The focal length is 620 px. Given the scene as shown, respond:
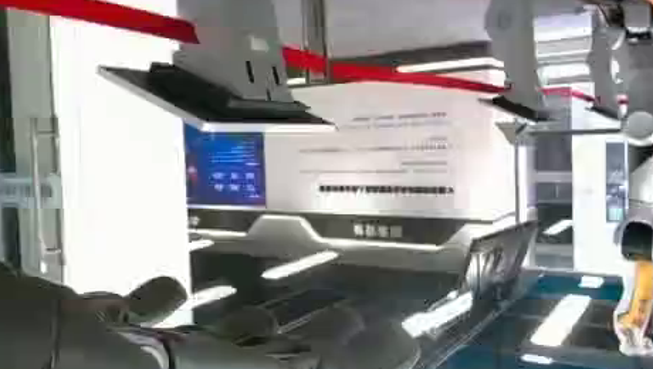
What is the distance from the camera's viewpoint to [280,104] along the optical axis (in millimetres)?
1302

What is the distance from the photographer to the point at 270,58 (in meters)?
1.310

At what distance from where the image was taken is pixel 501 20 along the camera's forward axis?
10.465 ft

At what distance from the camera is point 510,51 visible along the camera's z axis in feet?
10.479

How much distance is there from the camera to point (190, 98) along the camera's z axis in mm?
1180

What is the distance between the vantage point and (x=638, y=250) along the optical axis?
5.167 ft

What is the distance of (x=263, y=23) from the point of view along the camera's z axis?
51.19 inches

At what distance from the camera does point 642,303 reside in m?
1.725
